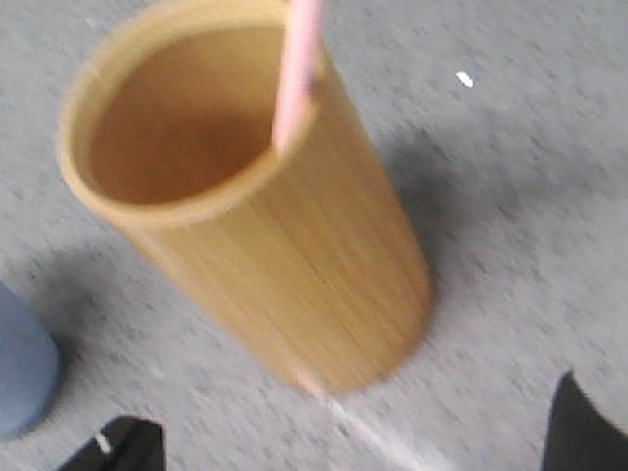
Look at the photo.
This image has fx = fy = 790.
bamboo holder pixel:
[245, 183]
